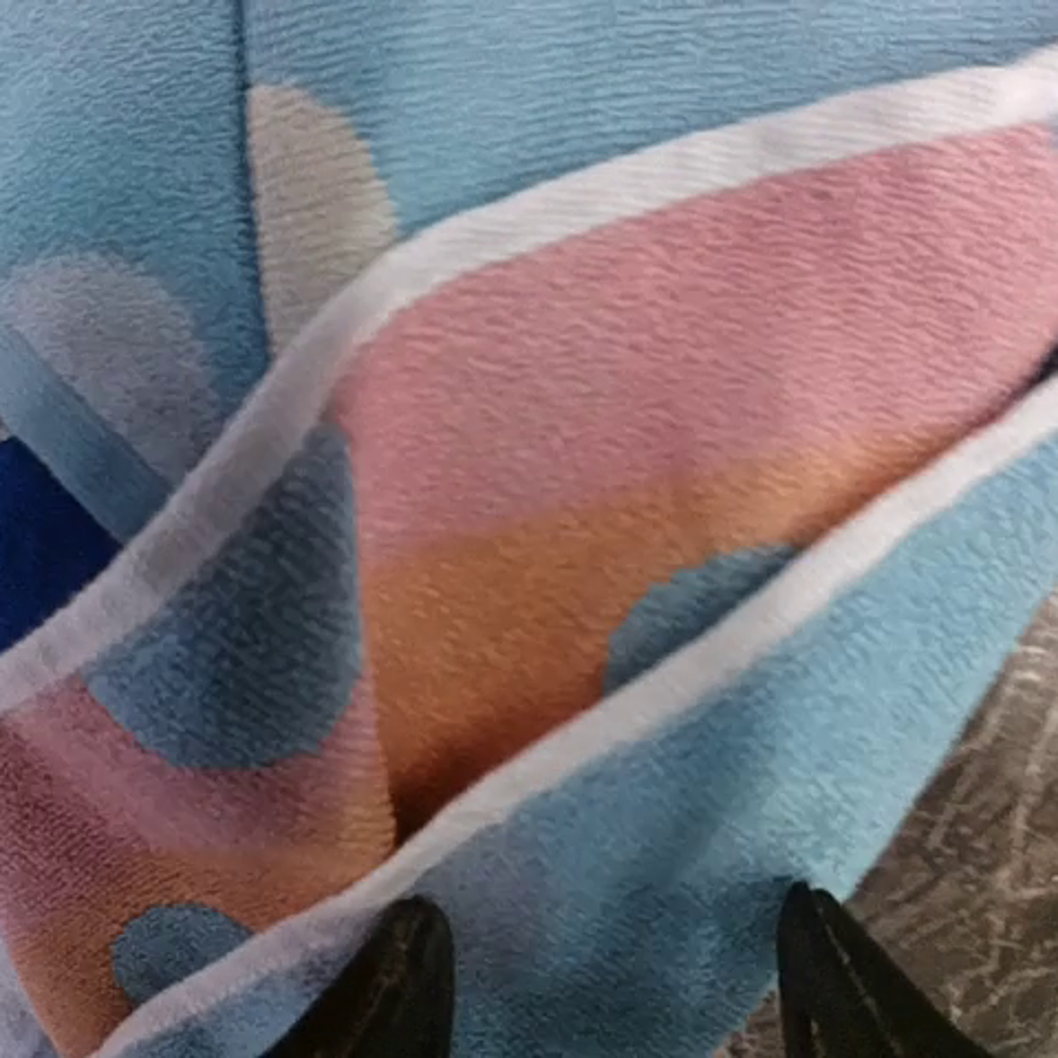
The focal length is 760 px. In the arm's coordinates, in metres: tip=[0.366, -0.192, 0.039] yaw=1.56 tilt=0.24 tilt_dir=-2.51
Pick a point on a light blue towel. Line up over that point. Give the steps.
Light blue towel: at (640, 441)
Spot straight below the gripper: (616, 932)
Error right in the picture ≈ 0.003 m
Error up in the picture ≈ 0.065 m
Picture right, in the arm's axes = (cos(yaw), sin(yaw)) = (cos(1.56), sin(1.56)) = (0.011, 1.000)
Picture up, in the arm's axes = (-sin(yaw), cos(yaw)) = (-1.000, 0.011)
Move = error right × picture right + error up × picture up = 0.003 × (0.011, 1.000) + 0.065 × (-1.000, 0.011) = (-0.065, 0.004) m
Goal = tip + move = (0.366, -0.192) + (-0.065, 0.004) = (0.301, -0.188) m
Length of the move = √((-0.065)² + 0.004²) = 0.065 m
Already lined up (within 0.02 m)? 0.065 ≥ 0.02, so no
